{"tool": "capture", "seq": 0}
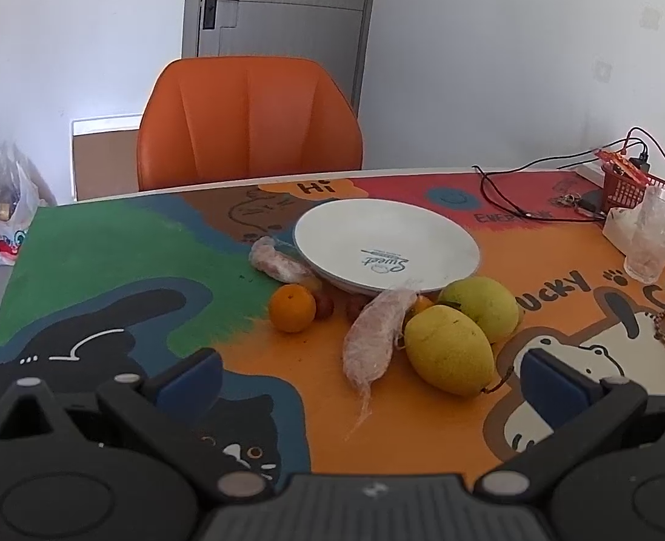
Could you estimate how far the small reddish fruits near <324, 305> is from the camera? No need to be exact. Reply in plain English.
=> The camera is separated from the small reddish fruits near <324, 305> by 41 cm.
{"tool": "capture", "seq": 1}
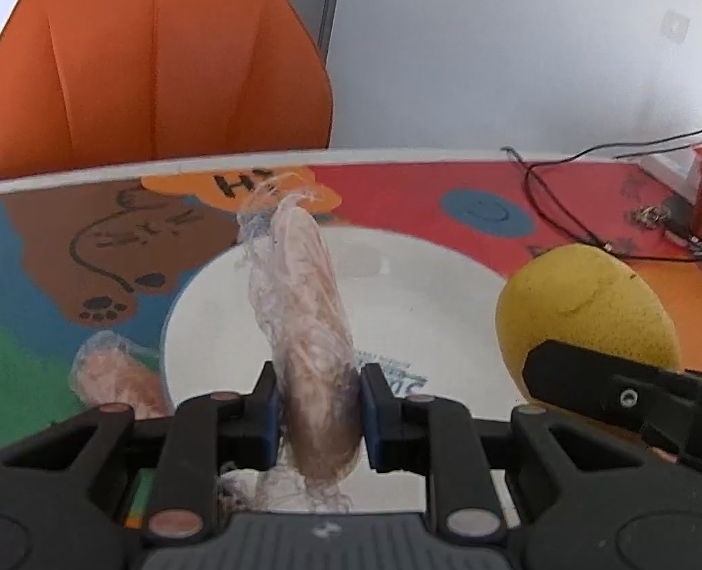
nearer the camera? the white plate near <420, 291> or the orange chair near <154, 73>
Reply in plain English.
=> Comparing the white plate near <420, 291> and the orange chair near <154, 73>, the smaller distance from the camera belongs to the white plate.
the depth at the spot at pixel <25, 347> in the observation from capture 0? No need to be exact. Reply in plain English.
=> From the lens, the spot at pixel <25, 347> in the observation from capture 0 is about 34 cm away.
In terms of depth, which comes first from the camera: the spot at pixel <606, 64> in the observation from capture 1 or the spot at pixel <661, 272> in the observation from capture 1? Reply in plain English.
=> Of the spot at pixel <606, 64> in the observation from capture 1 and the spot at pixel <661, 272> in the observation from capture 1, the one in front from the camera's view is the spot at pixel <661, 272> in the observation from capture 1.
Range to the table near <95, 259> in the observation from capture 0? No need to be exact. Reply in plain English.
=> The z-distance from the camera to the table near <95, 259> in the observation from capture 0 is 47 cm.
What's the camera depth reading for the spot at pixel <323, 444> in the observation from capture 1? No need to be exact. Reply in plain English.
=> Seen from the camera, the spot at pixel <323, 444> in the observation from capture 1 lies at a depth of 12 cm.
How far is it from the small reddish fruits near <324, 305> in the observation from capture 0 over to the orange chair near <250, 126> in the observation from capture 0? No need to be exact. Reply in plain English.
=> The Euclidean distance from the small reddish fruits near <324, 305> in the observation from capture 0 to the orange chair near <250, 126> in the observation from capture 0 measures 64 cm.
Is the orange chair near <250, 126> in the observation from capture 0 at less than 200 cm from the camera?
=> Yes.
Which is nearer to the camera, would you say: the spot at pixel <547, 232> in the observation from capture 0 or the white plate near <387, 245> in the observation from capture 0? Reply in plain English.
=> For the spot at pixel <547, 232> in the observation from capture 0 versus the white plate near <387, 245> in the observation from capture 0, closer to the camera is the white plate near <387, 245> in the observation from capture 0.
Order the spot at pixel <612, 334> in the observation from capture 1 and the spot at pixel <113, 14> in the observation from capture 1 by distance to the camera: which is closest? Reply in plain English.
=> When the spot at pixel <612, 334> in the observation from capture 1 and the spot at pixel <113, 14> in the observation from capture 1 are compared by distance to the camera, the closer is the spot at pixel <612, 334> in the observation from capture 1.
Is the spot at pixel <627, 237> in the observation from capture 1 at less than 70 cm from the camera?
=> Yes.
